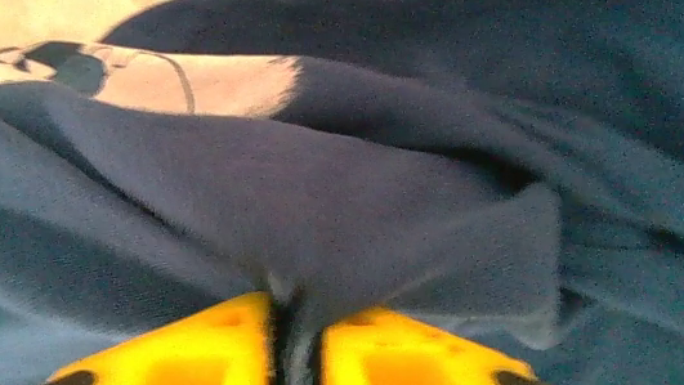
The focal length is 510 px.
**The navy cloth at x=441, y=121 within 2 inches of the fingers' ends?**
Nope.

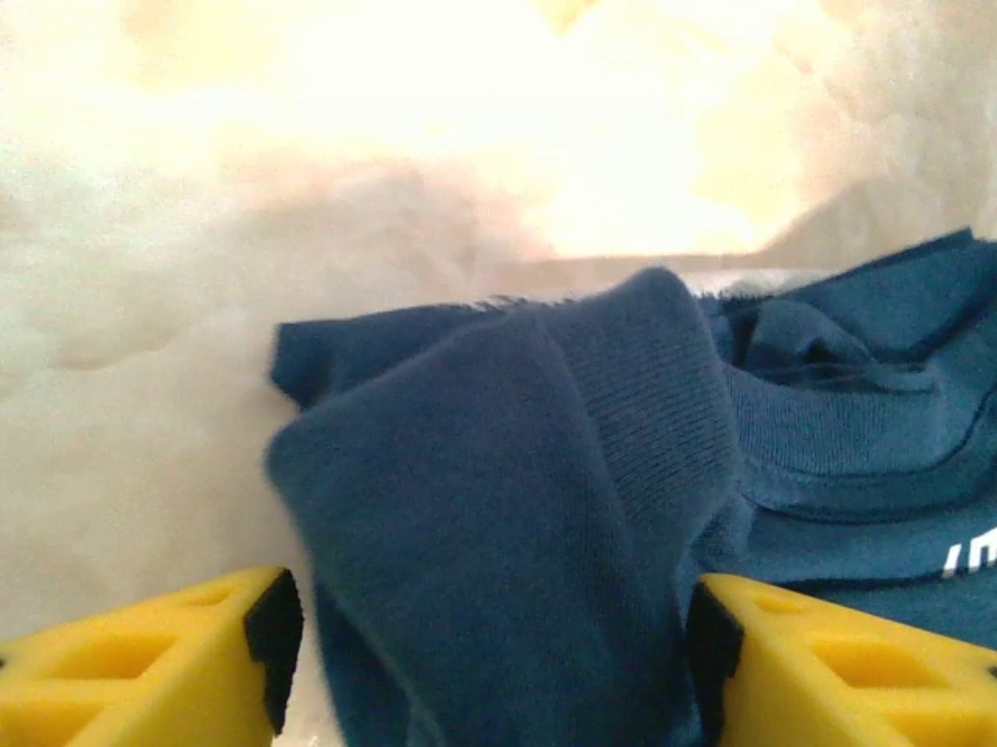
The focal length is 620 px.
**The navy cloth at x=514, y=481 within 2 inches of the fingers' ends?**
Yep.

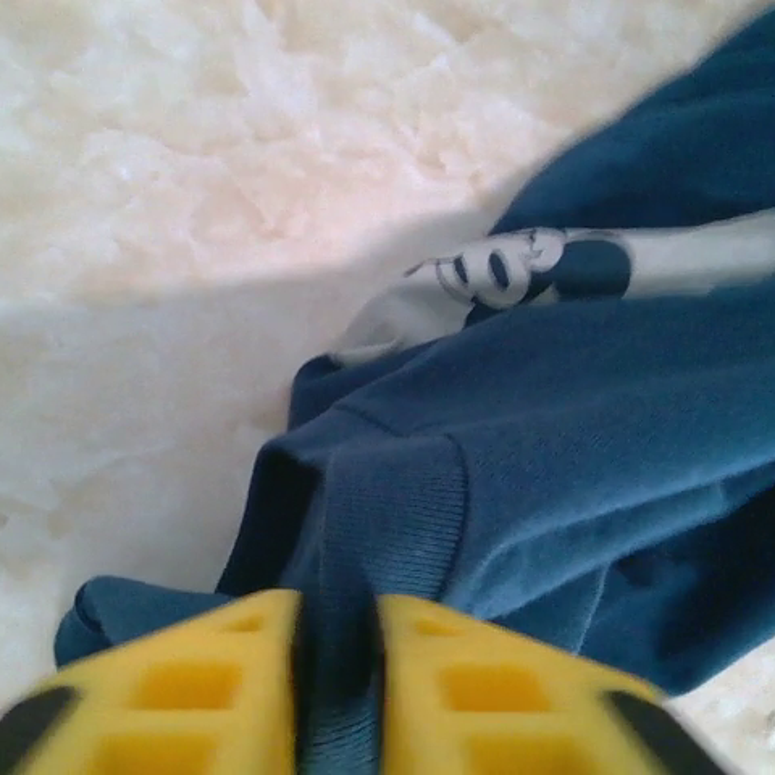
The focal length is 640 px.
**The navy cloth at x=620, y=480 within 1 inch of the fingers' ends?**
Nope.

